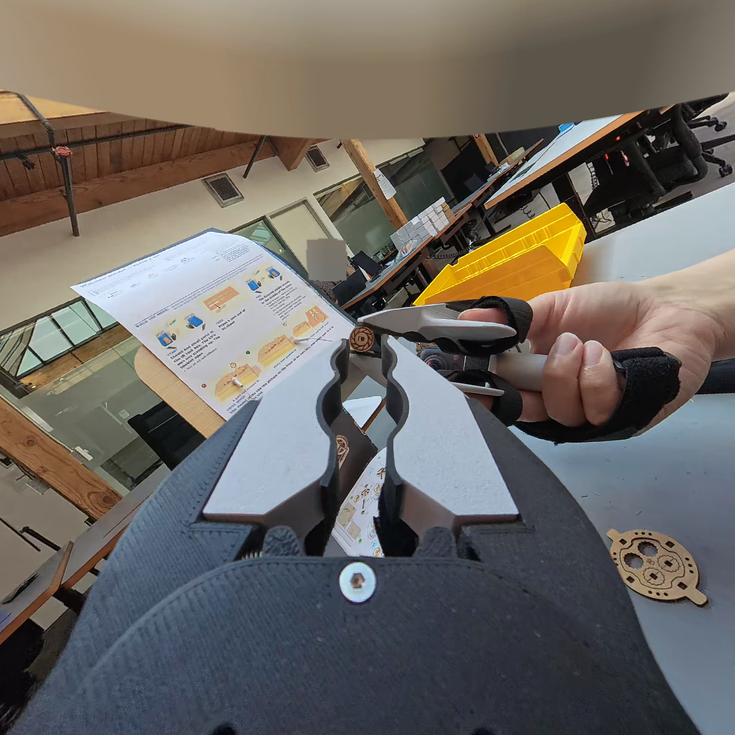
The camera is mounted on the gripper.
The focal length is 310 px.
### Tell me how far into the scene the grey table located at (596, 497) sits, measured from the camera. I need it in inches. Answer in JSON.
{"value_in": 9.6}

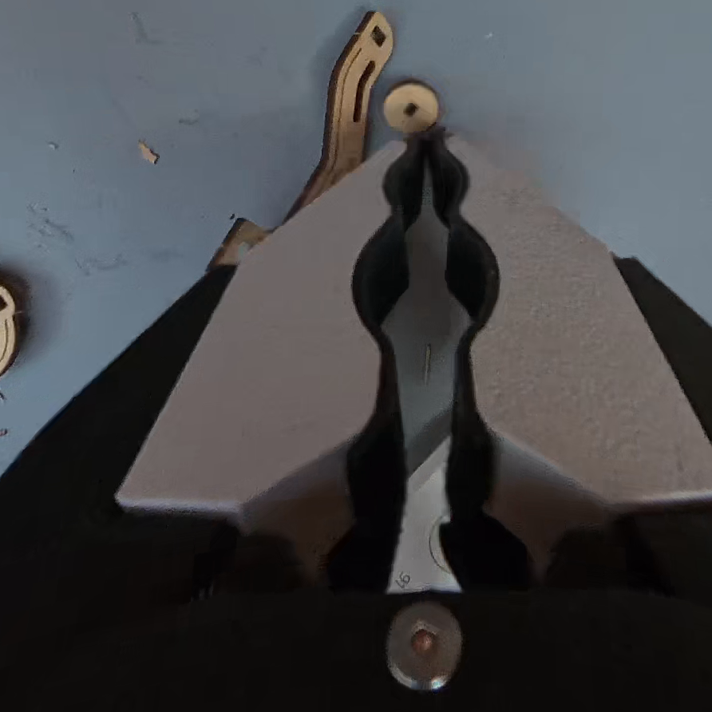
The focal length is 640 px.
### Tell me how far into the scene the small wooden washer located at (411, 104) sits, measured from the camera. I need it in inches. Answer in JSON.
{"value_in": 5.6}

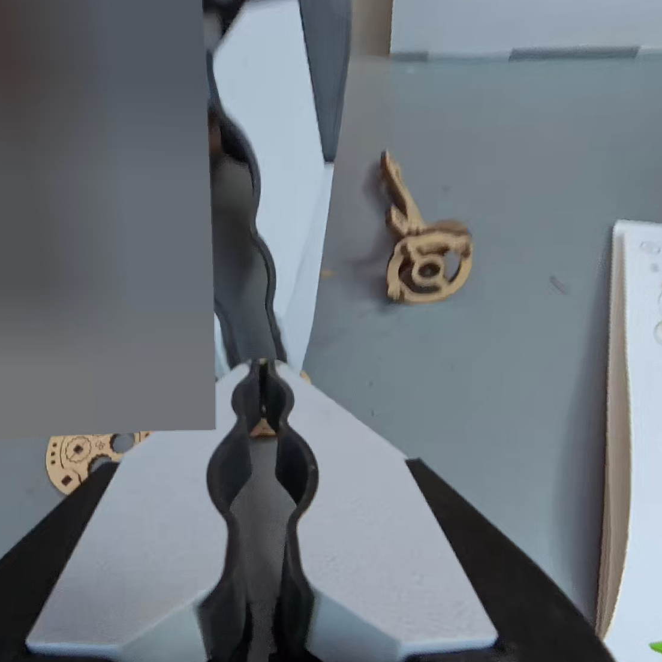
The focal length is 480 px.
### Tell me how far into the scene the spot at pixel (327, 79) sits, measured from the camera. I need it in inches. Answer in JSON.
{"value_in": 5.6}

